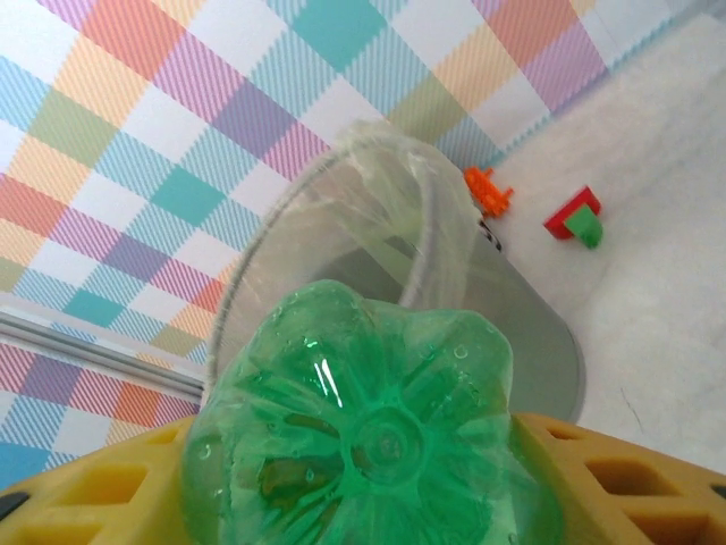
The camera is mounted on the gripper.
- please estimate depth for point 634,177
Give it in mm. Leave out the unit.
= 500
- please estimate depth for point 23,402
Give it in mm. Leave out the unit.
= 816
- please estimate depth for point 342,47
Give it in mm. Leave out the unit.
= 567
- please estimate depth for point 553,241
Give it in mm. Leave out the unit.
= 540
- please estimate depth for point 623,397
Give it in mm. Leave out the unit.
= 407
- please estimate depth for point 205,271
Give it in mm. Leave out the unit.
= 826
